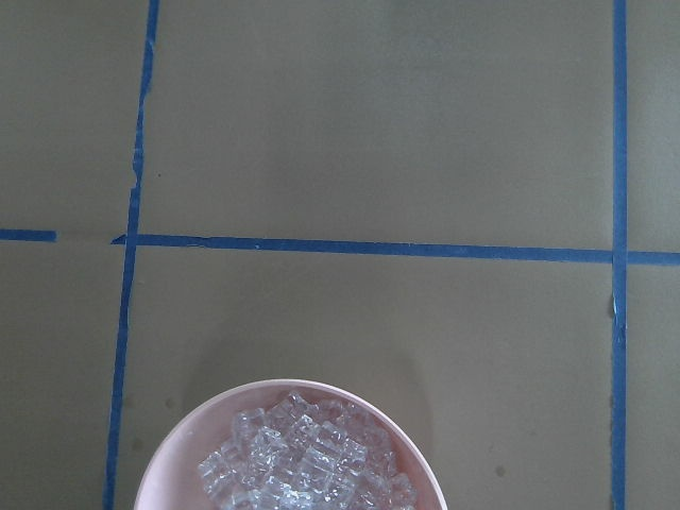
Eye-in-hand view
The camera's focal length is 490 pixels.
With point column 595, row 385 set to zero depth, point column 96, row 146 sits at 65 millimetres.
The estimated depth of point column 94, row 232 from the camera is 439 millimetres.
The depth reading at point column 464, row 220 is 402 millimetres.
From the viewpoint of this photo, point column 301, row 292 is 413 millimetres away.
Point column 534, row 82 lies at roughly 405 millimetres from the camera.
